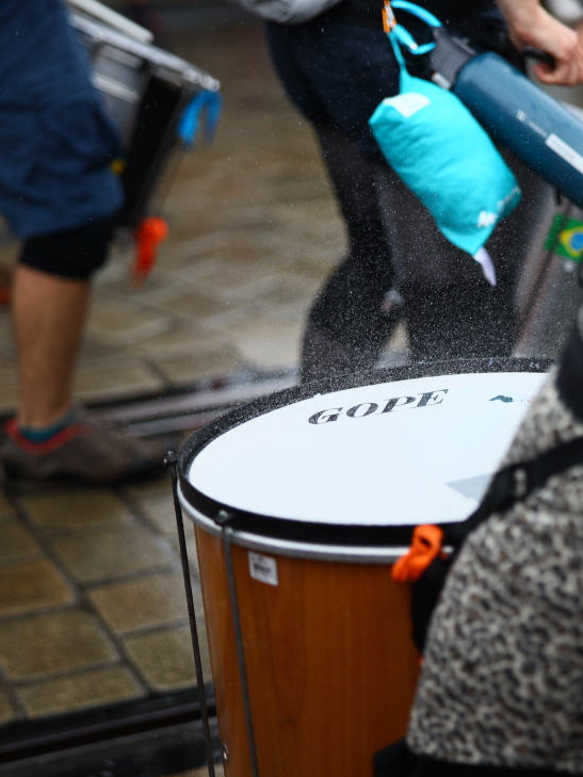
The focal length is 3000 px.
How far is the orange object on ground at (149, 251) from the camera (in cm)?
425.1
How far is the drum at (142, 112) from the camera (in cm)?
423.3
